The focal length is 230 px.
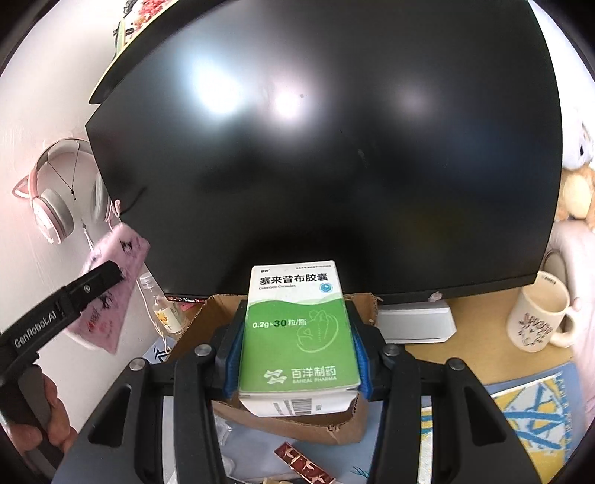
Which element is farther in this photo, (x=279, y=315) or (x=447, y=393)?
(x=279, y=315)

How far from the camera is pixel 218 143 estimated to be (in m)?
0.20

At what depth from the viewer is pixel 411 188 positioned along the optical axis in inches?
7.04

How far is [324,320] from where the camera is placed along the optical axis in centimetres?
9.4

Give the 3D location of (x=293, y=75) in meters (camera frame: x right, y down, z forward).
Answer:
(-0.002, -0.139, 0.148)

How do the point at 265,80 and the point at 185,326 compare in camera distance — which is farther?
the point at 185,326

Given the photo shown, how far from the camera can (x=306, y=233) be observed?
0.23 metres

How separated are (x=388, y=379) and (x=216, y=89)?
0.786 feet

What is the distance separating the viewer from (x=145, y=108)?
18.6 centimetres

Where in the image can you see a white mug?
(540, 316)

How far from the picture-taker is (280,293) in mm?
108

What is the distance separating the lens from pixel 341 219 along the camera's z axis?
214 millimetres

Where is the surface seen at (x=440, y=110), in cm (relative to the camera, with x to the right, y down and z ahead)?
(11.6, -11.0, 13.2)

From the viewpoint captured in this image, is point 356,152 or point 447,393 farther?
point 356,152

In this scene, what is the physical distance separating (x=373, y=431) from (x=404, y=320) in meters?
0.15

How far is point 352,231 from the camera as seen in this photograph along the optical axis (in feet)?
0.72

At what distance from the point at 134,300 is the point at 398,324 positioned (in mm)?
522

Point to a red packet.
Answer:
[304,466]

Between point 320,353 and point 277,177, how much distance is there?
165 mm
